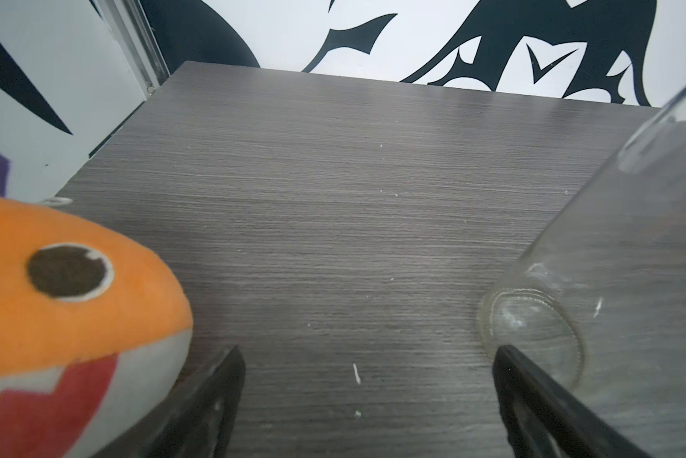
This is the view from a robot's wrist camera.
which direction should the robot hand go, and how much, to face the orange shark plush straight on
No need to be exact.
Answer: left: 4 inches, up: 1 inch
